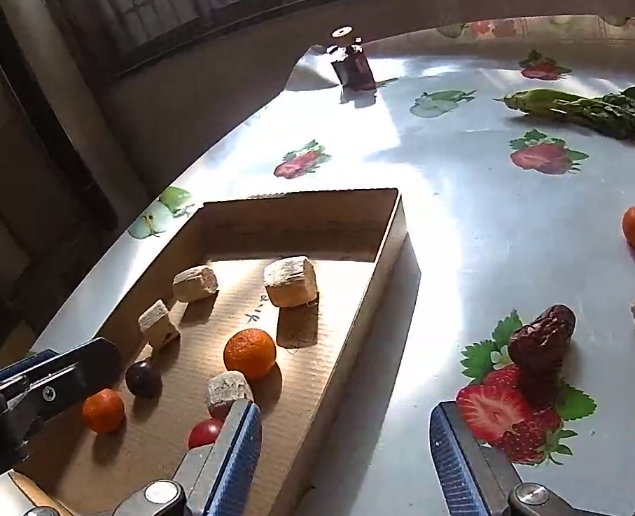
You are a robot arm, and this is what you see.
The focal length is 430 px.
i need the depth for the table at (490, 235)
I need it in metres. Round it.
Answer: 0.30 metres
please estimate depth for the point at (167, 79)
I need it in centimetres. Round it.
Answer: 167 centimetres
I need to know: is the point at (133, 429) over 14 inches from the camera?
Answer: No
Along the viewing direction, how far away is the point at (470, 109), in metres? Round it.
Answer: 0.47 metres
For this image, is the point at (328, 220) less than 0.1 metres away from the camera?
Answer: No
